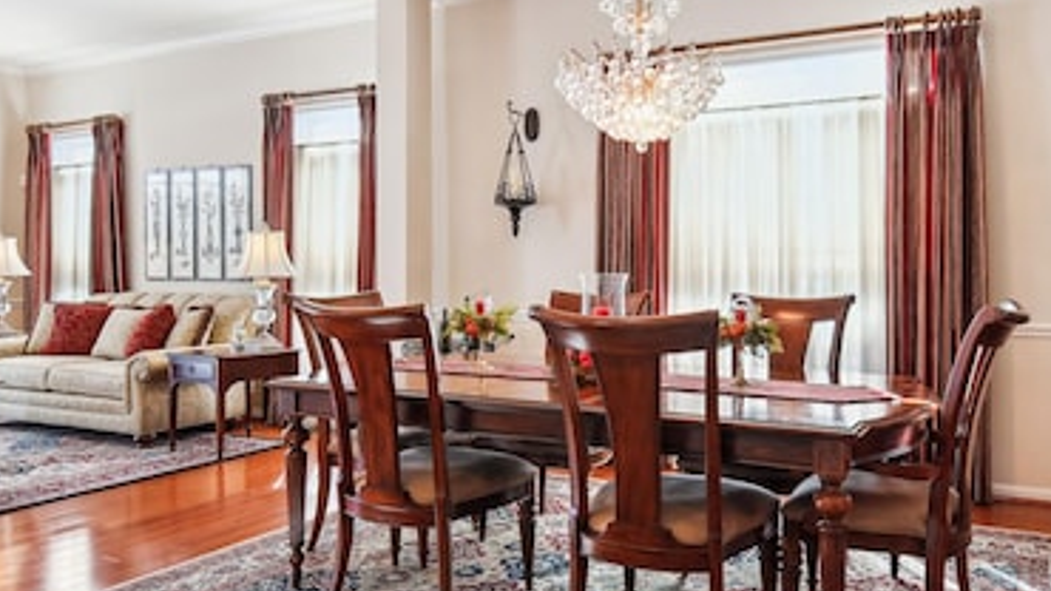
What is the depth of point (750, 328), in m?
2.729
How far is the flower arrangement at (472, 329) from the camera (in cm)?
324.2
